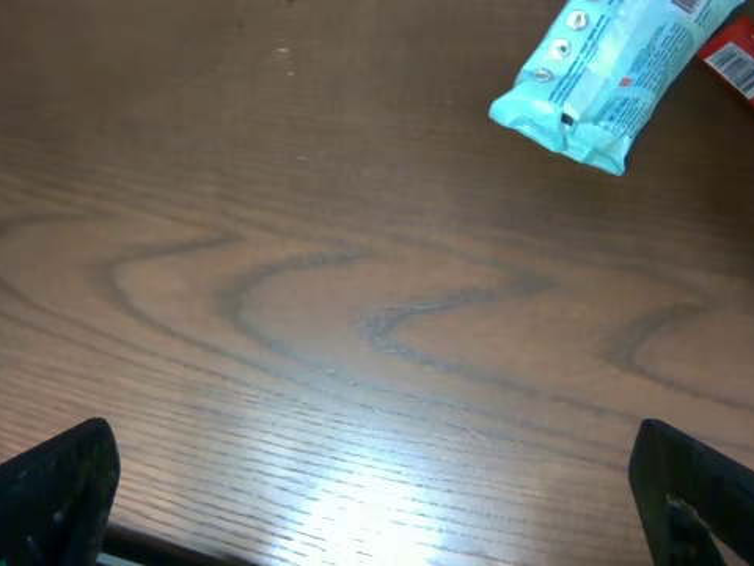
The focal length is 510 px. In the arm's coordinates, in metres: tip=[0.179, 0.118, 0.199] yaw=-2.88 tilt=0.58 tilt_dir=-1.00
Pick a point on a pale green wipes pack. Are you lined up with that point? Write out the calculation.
Pale green wipes pack: pixel (621, 44)
Spot straight below the gripper: (439, 384)
Error right in the picture ≈ 0.102 m
Error up in the picture ≈ 0.186 m
Picture right, in the arm's axes = (cos(yaw), sin(yaw)) = (cos(-2.88), sin(-2.88)) = (-0.966, -0.259)
Picture up, in the arm's axes = (-sin(yaw), cos(yaw)) = (0.259, -0.966)
Move = error right × picture right + error up × picture up = 0.102 × (-0.966, -0.259) + 0.186 × (0.259, -0.966) = (-0.050, -0.206) m
Goal = tip + move = (0.179, 0.118) + (-0.050, -0.206) = (0.129, -0.088) m
Length of the move = √((-0.050)² + (-0.206)²) = 0.212 m
Lined up (within 0.02 m)? 0.212 ≥ 0.02, so no
